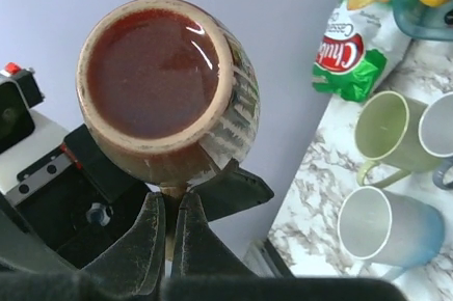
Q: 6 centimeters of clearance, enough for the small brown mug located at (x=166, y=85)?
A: Yes.
